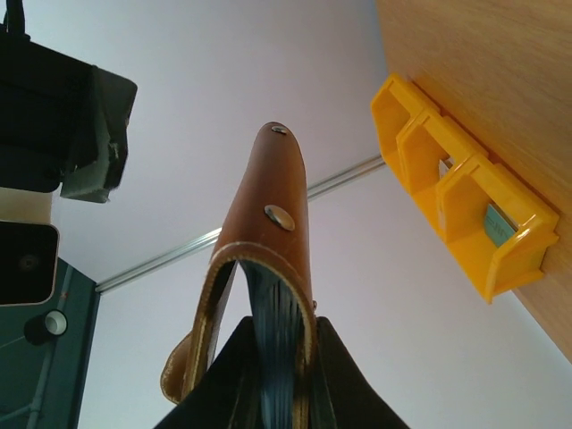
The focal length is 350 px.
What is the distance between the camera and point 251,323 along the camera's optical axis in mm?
86

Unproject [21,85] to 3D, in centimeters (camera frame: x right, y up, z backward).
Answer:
(-11.6, 5.6, -15.5)

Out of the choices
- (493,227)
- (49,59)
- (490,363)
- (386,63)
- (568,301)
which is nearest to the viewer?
(49,59)

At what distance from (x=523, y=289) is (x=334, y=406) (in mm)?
621

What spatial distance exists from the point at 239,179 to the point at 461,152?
21.17 inches

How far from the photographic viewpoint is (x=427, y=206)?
613 millimetres

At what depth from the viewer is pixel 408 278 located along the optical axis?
2.327 feet

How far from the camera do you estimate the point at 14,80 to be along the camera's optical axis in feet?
0.500

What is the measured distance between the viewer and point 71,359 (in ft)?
6.392

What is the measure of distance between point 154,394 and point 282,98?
71.7 cm

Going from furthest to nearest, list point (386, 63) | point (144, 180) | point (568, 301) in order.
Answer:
point (144, 180)
point (386, 63)
point (568, 301)

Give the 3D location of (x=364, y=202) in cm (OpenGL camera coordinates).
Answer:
(20.2, 2.4, -87.1)

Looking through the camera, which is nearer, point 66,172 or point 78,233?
point 66,172

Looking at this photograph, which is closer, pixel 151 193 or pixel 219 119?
pixel 219 119

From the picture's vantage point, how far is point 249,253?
0.216ft

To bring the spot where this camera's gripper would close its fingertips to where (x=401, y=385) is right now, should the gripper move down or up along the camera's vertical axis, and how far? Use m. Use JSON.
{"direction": "down", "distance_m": 0.266}

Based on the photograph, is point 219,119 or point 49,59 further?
point 219,119

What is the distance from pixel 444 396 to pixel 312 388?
61.3 cm

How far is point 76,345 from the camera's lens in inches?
78.07

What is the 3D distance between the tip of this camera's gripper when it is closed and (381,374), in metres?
0.611

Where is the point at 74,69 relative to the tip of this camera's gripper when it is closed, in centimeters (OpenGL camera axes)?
(-9.9, 10.1, -6.8)

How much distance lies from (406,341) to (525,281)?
0.248m

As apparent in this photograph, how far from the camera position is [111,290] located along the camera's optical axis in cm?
104.5

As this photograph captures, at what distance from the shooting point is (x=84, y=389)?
86.7 centimetres

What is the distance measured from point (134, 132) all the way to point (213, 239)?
373 mm

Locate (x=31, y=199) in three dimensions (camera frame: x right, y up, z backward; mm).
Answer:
(-142, 7, -195)

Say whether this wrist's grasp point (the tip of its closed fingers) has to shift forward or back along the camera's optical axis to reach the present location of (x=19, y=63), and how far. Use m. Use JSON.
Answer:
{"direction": "forward", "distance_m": 0.056}
